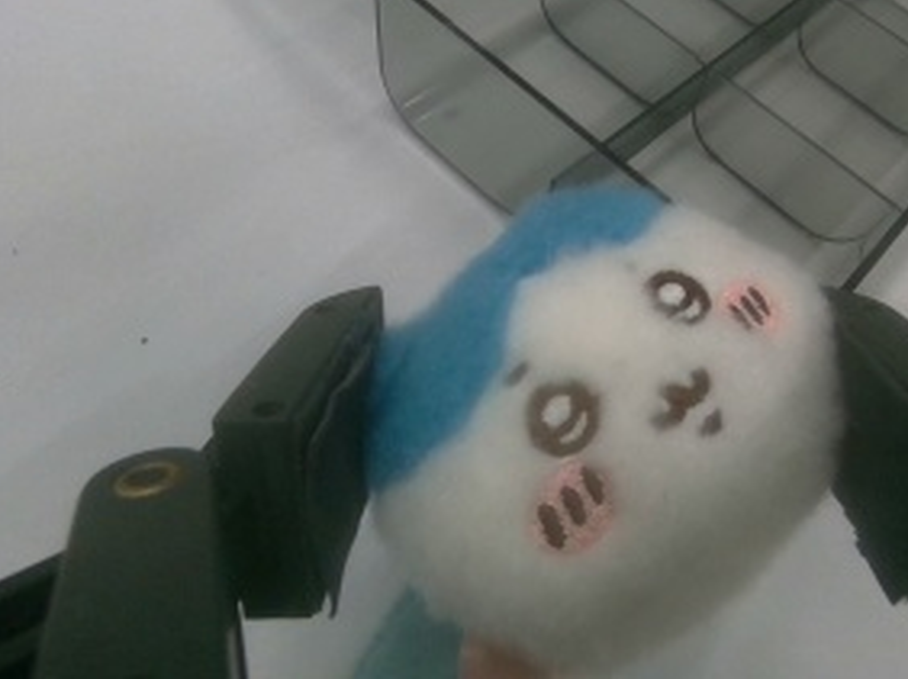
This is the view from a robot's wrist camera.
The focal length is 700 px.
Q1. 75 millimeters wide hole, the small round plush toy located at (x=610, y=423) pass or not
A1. Yes

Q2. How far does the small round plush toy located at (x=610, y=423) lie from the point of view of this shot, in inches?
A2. Roughly 2.8 inches.

